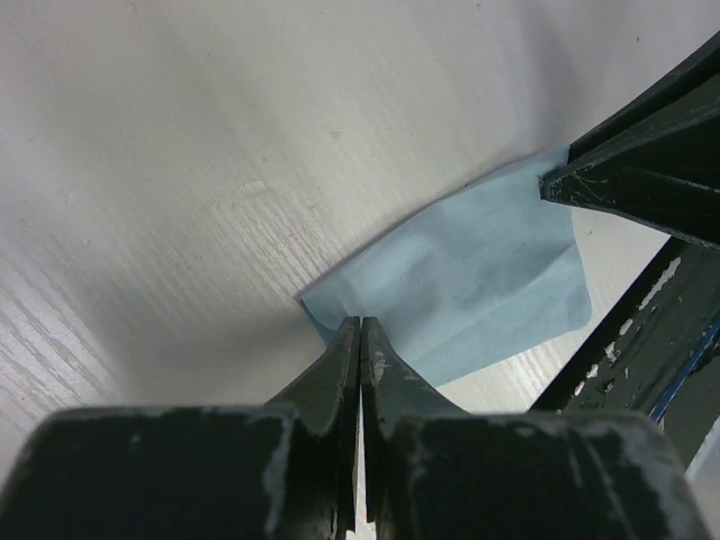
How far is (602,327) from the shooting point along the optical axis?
0.226 m

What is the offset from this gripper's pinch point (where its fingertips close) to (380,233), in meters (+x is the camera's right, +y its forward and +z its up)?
(0.007, 0.011, 0.032)

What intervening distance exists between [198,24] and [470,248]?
0.404ft

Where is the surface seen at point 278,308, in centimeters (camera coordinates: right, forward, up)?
(-2.9, 14.4, -1.3)

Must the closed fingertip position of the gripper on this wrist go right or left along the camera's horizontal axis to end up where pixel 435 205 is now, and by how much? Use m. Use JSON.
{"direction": "right", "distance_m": 0.029}

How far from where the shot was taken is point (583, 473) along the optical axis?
31 millimetres

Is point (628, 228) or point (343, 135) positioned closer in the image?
point (343, 135)

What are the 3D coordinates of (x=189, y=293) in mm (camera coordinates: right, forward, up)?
(-53, 131, -7)

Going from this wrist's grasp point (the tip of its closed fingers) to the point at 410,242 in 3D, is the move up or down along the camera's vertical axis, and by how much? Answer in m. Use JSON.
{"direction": "up", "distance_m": 0.029}

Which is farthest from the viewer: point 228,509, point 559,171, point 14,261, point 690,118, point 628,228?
point 628,228

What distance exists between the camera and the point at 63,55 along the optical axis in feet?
0.368

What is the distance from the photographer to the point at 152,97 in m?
0.122

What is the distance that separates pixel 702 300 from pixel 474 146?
0.196 metres

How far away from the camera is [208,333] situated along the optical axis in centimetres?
13.4

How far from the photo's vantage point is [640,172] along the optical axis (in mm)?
159

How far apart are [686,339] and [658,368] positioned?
3.1cm

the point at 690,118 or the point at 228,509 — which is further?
the point at 690,118

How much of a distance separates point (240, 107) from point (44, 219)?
2.43 inches

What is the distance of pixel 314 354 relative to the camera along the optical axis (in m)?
0.151

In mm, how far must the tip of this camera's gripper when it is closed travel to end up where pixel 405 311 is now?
24

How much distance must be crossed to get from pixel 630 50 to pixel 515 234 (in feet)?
0.406

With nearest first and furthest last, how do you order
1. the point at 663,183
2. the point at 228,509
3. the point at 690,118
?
the point at 228,509, the point at 690,118, the point at 663,183

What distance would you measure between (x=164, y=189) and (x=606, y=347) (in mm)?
219

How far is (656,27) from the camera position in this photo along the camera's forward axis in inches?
9.10

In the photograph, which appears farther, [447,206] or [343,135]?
[447,206]

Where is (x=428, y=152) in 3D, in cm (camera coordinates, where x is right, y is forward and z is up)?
(2.3, 16.8, 4.5)

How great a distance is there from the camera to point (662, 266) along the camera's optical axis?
24.7 cm
